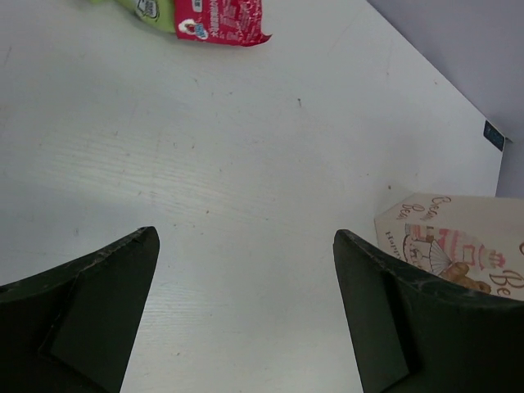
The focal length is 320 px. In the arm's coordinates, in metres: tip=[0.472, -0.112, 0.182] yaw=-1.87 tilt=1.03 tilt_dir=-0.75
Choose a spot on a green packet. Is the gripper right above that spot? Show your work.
Green packet: at (157, 16)
Going straight down, the gripper lands at: (143, 218)
Gap right in the image ≈ 0.004 m
Gap up in the image ≈ 0.164 m
Image right, in the arm's axes = (cos(yaw), sin(yaw)) = (cos(-1.87), sin(-1.87)) = (-0.295, -0.956)
Image up, in the arm's axes = (-sin(yaw), cos(yaw)) = (0.956, -0.295)
Move = gap right × image right + gap up × image up = 0.004 × (-0.295, -0.956) + 0.164 × (0.956, -0.295) = (0.156, -0.052) m
Target = tip + move = (0.472, -0.112) + (0.156, -0.052) = (0.628, -0.164) m
Length of the move = √(0.156² + (-0.052)²) = 0.164 m
Lined up (within 0.02 m)? 0.164 ≥ 0.02, so no
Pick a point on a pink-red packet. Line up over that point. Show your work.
Pink-red packet: at (228, 22)
Going straight down, the gripper lands at: (143, 218)
Gap right in the image ≈ 0.063 m
Gap up in the image ≈ 0.174 m
Image right, in the arm's axes = (cos(yaw), sin(yaw)) = (cos(-1.87), sin(-1.87)) = (-0.295, -0.956)
Image up, in the arm's axes = (-sin(yaw), cos(yaw)) = (0.956, -0.295)
Move = gap right × image right + gap up × image up = 0.063 × (-0.295, -0.956) + 0.174 × (0.956, -0.295) = (0.148, -0.112) m
Target = tip + move = (0.472, -0.112) + (0.148, -0.112) = (0.620, -0.224) m
Length of the move = √(0.148² + (-0.112)²) = 0.186 m
Lined up before the move (within 0.02 m)? 0.186 ≥ 0.02, so no
